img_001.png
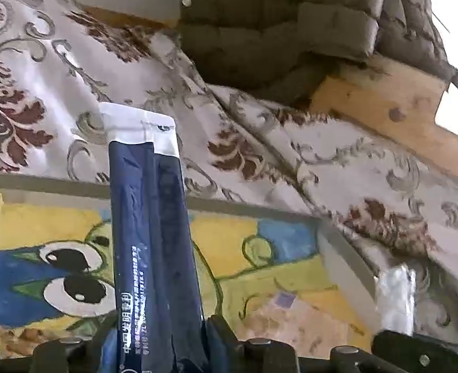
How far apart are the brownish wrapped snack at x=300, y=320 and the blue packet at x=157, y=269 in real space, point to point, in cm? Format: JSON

{"answer_cm": 16.3}

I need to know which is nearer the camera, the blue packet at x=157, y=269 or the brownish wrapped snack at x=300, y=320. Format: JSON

{"answer": "blue packet"}

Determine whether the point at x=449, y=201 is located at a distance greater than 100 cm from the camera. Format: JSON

{"answer": false}

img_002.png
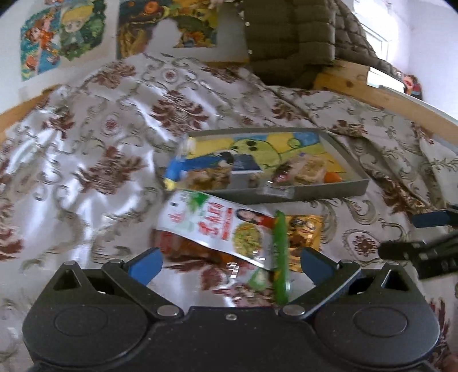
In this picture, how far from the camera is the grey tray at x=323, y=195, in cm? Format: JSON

{"answer_cm": 33.3}

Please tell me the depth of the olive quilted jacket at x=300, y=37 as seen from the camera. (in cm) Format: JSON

{"answer_cm": 61.8}

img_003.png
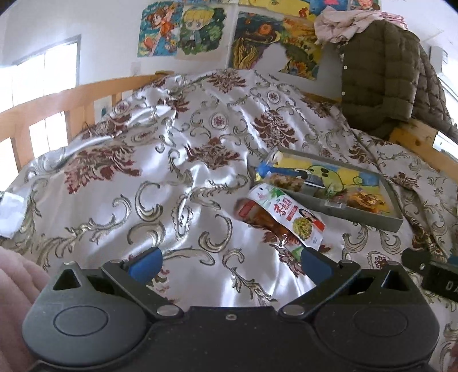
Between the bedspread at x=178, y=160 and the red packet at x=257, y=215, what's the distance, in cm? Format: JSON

{"answer_cm": 21.3}

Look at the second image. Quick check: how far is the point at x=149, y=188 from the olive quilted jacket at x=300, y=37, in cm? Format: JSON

{"answer_cm": 77.3}

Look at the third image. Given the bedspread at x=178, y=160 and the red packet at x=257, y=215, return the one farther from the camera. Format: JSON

{"answer": "bedspread"}

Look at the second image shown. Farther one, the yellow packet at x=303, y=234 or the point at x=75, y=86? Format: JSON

{"answer": "point at x=75, y=86"}

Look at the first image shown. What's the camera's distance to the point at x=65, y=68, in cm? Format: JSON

{"answer_cm": 47.1}

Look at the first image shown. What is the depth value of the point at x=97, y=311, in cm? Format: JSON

{"answer_cm": 25.3}

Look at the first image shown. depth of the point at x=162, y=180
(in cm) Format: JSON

{"answer_cm": 17.6}

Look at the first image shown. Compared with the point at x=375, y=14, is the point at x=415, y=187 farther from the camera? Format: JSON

{"answer": false}

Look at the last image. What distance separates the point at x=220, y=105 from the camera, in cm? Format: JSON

{"answer_cm": 68.9}

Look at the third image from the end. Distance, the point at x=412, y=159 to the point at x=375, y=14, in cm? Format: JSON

{"answer_cm": 27.3}

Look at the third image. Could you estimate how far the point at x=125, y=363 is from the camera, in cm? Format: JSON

{"answer_cm": 3.5}

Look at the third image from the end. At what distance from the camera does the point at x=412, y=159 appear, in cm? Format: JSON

{"answer_cm": 51.9}

